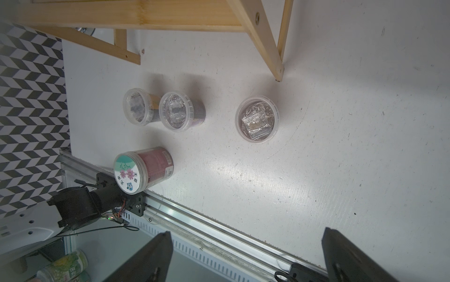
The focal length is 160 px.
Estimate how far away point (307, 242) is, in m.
0.301
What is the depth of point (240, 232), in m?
0.347
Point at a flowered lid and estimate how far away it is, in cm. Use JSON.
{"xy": [127, 174], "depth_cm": 31.5}
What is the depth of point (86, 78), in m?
0.440
